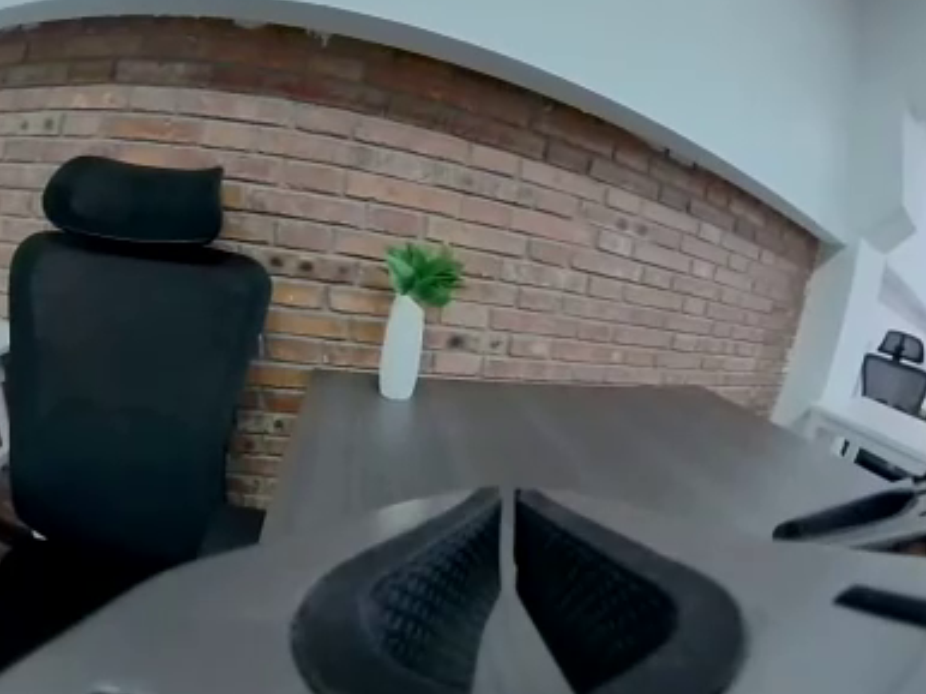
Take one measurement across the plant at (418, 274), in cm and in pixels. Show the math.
Physical size ≈ 12.3 cm
Edges: (392, 274), (461, 274)
Size in the image = 461 - 392 = 69 px
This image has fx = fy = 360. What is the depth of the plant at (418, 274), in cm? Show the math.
Distance from the camera = focal length · physical size / size in the image = 360 · 12.3 / 69 = 64.2 cm
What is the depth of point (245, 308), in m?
0.550
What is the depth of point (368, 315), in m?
0.746
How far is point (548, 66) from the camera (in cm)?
62.8
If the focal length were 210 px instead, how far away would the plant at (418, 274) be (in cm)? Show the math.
Distance from the camera = focal length · physical size / size in the image = 210 · 12.3 / 69 = 37.4 cm
